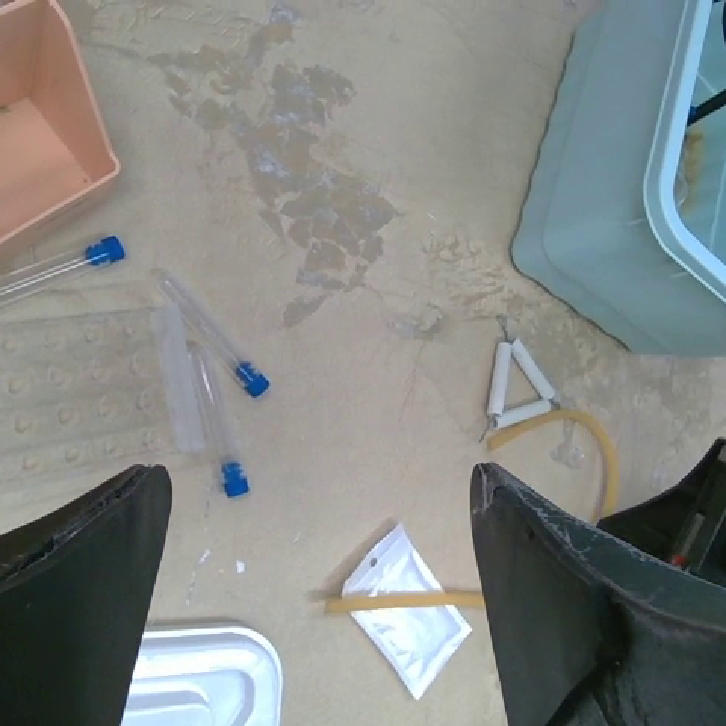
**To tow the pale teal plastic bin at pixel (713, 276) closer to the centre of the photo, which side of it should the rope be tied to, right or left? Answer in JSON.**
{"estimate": "left"}

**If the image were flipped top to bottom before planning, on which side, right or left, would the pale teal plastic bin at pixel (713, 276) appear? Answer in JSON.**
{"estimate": "right"}

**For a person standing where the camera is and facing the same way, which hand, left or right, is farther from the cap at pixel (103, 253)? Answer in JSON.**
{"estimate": "right"}

